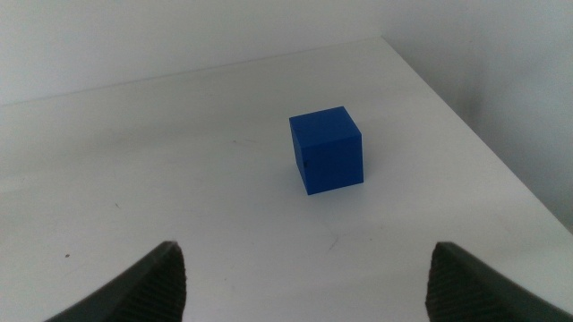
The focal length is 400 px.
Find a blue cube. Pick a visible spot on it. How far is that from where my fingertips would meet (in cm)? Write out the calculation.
Where the fingertips would meet: at (305, 272), depth ≈ 11.9 cm
Blue cube: at (327, 149), depth ≈ 32.4 cm
Ahead = object depth − fingertip depth = 32.4 − 11.9 = 20.5 cm
Right of the fingertips ≈ 3.0 cm
Down from the fingertips ≈ -4.3 cm
Total distance = √(ahead² + right² + down²) = √(20.5² + 3.0² + (-4.3)²) = 21.2 cm
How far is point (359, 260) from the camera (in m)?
0.284
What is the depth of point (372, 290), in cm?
26.3
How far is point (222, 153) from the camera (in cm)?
42.6
